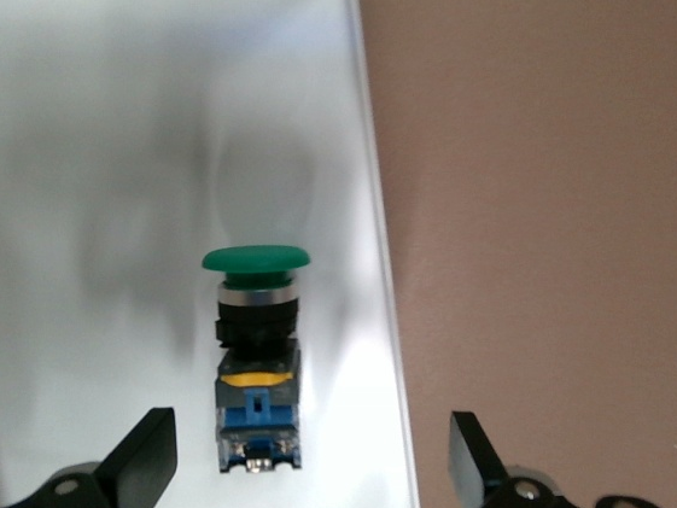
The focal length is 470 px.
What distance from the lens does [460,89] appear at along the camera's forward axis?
255 mm

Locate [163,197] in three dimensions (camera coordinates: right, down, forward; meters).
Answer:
(-0.076, -0.025, 0.205)

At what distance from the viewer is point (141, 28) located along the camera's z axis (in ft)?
0.65

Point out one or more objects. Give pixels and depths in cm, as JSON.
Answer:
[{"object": "button", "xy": [256, 360], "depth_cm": 16.7}]

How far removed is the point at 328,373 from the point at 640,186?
8.21 inches

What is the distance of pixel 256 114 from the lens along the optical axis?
20.1cm

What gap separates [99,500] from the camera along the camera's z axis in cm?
10.4

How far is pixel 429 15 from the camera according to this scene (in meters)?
0.25

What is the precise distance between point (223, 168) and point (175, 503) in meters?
0.15

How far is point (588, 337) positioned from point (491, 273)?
0.07 meters

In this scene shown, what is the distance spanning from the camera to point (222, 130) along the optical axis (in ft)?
0.66

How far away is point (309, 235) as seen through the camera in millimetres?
204

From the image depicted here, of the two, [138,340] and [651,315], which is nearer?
[138,340]

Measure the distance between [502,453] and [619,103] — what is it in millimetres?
217

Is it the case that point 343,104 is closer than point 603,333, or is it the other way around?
point 343,104

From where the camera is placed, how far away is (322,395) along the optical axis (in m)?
0.20

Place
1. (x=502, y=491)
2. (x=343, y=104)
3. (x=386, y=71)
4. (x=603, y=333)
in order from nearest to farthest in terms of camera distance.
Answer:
(x=502, y=491) → (x=343, y=104) → (x=386, y=71) → (x=603, y=333)

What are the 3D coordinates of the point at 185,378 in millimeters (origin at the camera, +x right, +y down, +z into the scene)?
(-70, 57, 214)
